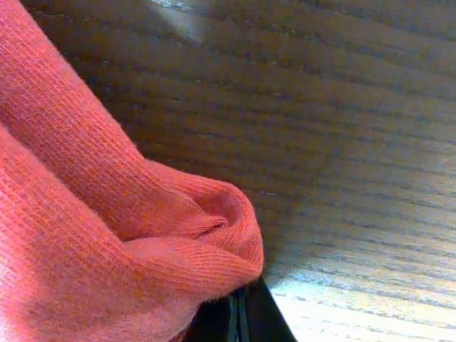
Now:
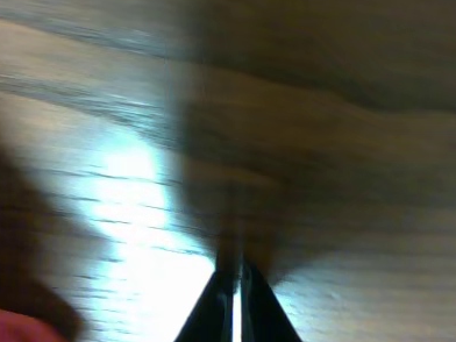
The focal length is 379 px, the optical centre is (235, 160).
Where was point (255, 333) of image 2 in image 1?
on the gripper
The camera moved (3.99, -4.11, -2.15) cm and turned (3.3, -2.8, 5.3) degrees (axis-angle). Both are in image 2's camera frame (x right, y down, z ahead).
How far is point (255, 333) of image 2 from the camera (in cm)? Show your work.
In image 1: it moves with the camera, so can't triangulate
Estimated depth ≈ 6.3 cm
